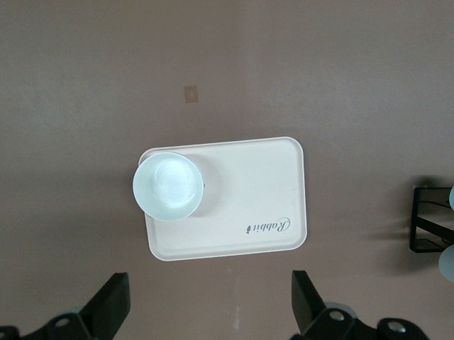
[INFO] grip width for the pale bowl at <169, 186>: 11.9cm.
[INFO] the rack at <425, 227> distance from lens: 50.1cm.
